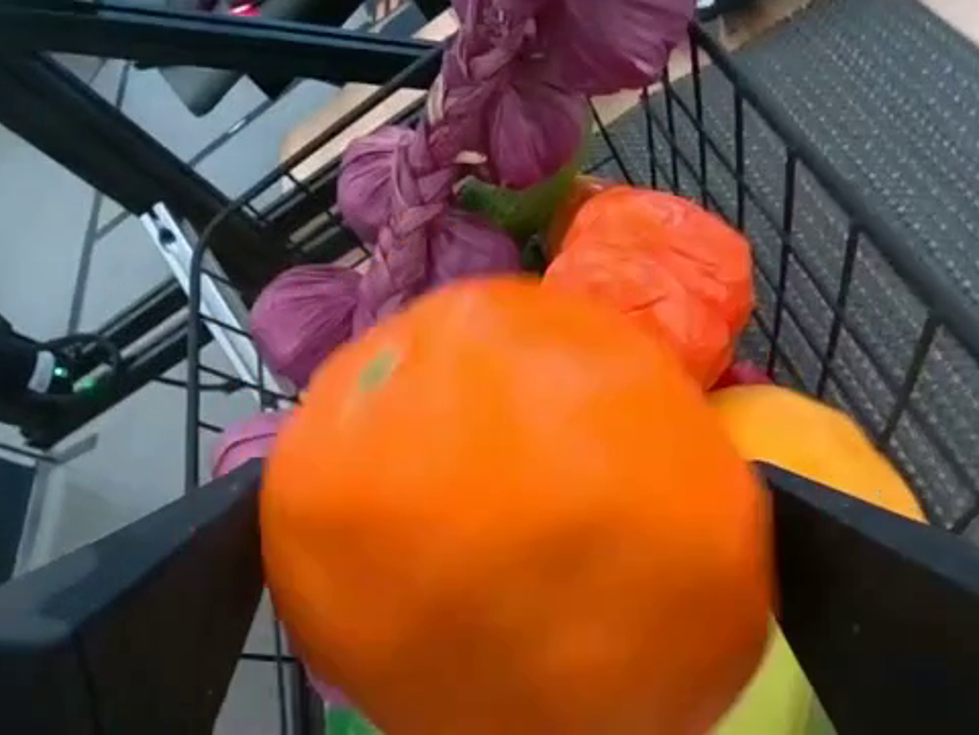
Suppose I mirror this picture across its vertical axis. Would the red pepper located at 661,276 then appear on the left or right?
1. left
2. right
1. left
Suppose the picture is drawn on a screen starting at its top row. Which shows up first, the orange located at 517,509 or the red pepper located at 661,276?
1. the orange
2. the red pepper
2. the red pepper
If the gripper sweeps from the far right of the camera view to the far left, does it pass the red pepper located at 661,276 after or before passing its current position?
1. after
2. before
2. before
